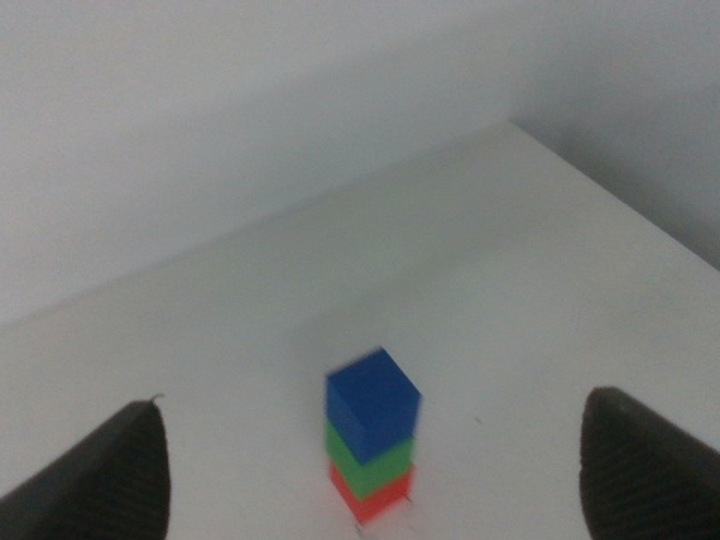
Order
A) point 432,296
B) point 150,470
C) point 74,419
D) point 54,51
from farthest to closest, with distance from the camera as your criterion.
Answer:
point 432,296, point 74,419, point 54,51, point 150,470

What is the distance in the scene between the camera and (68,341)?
69.6cm

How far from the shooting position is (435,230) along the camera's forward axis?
2.635ft

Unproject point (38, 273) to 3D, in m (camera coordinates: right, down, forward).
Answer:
(-0.323, 0.004, 0.686)

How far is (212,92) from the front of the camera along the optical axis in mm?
660

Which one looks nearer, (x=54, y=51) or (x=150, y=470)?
(x=150, y=470)

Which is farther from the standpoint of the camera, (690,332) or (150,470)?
(690,332)

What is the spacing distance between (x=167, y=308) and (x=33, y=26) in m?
0.305

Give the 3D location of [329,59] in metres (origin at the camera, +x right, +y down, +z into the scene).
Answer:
(-0.032, -0.221, 0.712)

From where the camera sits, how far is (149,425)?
0.106 meters

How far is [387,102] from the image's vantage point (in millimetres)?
802

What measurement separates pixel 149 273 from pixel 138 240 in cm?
4.6

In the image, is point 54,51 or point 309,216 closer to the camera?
point 54,51

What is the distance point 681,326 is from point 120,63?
0.601 meters

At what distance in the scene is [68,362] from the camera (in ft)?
2.225

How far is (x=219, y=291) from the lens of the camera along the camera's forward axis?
0.741 m

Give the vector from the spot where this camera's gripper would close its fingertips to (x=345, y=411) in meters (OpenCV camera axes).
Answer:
(-0.014, 0.070, 0.353)

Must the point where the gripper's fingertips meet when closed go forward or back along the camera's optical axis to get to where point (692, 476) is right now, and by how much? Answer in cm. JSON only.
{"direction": "back", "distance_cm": 3.3}

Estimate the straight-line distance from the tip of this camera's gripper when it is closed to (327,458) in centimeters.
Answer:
50.7

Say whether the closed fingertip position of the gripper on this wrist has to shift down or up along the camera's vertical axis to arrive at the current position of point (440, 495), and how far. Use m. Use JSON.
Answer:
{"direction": "down", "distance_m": 0.164}

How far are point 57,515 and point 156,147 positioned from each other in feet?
2.059

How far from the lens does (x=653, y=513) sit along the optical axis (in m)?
0.094

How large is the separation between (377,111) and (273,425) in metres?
0.386

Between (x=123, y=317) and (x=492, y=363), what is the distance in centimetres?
38.6

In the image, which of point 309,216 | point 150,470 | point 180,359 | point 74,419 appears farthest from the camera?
point 309,216

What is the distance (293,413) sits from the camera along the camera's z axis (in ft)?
2.093

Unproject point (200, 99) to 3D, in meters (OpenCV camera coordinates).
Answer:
(-0.154, -0.165, 0.658)
